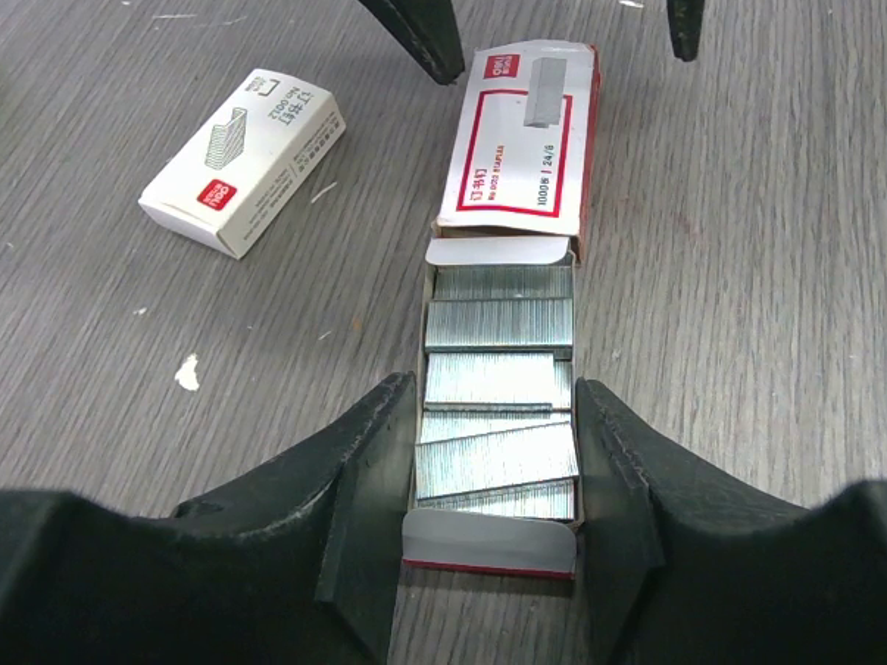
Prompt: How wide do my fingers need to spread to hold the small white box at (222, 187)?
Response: 1.3 in.

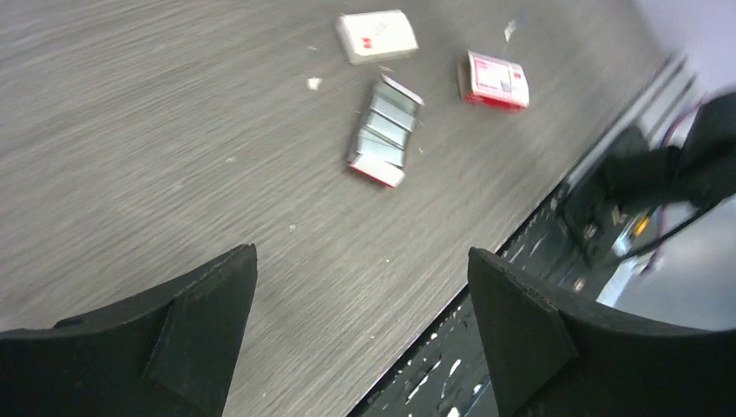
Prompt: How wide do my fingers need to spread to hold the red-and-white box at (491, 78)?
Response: 1.7 in.

